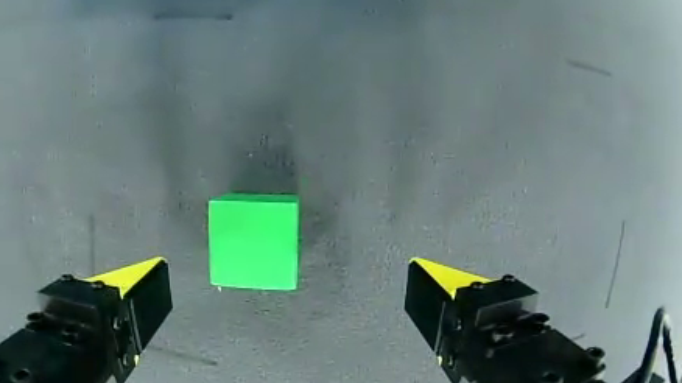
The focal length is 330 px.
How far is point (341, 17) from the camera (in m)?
0.130
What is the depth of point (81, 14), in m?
0.134
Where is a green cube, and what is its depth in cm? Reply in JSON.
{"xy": [253, 228], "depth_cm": 9.9}
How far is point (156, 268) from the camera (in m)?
0.091
